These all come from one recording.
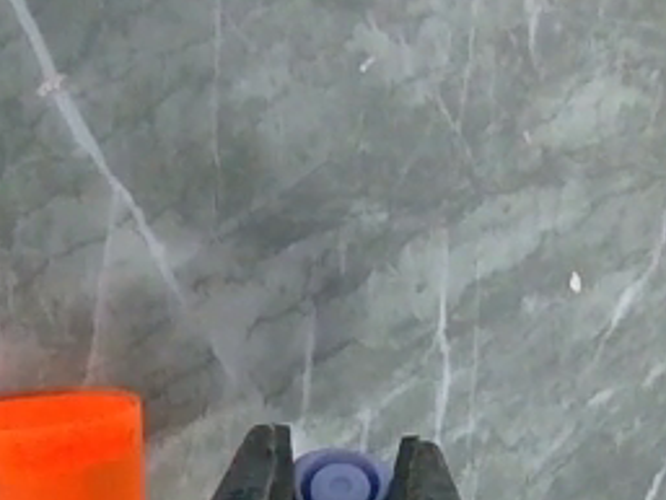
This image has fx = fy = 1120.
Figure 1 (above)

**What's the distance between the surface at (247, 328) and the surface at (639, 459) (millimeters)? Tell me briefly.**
I get 86 mm.

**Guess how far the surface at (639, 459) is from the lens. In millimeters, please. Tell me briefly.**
I'd say 204 mm.

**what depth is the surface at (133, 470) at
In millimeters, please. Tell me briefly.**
145 mm from the camera.

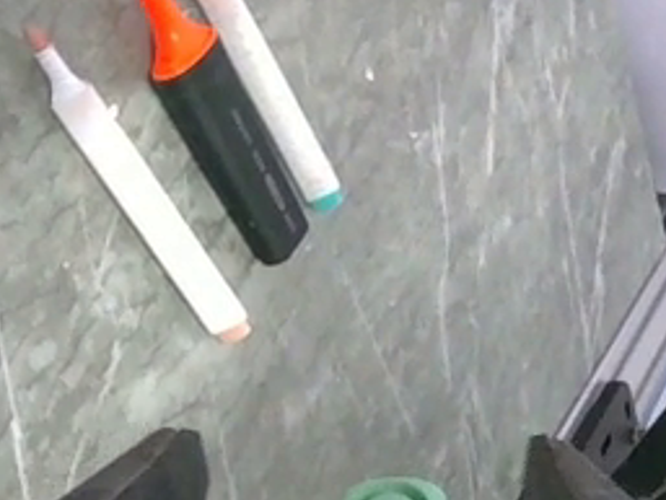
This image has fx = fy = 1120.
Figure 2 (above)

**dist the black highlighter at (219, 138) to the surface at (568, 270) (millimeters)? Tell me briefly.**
Somewhere around 279 mm.

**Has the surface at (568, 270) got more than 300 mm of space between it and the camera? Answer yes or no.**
yes

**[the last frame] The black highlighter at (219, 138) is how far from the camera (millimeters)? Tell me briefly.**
Estimated at 344 mm.

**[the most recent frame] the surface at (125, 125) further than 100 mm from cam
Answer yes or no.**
yes

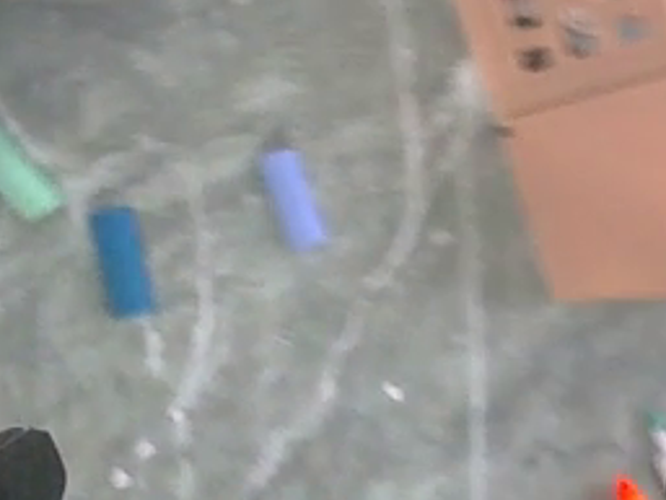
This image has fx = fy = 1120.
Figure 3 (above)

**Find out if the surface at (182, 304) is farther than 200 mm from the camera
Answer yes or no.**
yes

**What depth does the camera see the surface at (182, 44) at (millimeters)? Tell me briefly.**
Roughly 333 mm.

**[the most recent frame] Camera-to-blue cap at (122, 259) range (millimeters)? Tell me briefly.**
Depth: 311 mm.

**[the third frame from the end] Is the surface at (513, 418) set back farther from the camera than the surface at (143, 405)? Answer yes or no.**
yes

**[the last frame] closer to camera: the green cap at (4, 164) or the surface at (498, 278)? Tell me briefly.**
The green cap at (4, 164) is nearer the lens.

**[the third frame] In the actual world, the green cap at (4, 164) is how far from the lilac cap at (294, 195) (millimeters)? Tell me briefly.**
About 83 mm, straight-line.

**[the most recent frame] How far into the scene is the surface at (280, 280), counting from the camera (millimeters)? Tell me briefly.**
The depth is 343 mm.

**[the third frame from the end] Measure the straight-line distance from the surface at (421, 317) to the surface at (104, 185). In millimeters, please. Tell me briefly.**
It's about 54 mm.

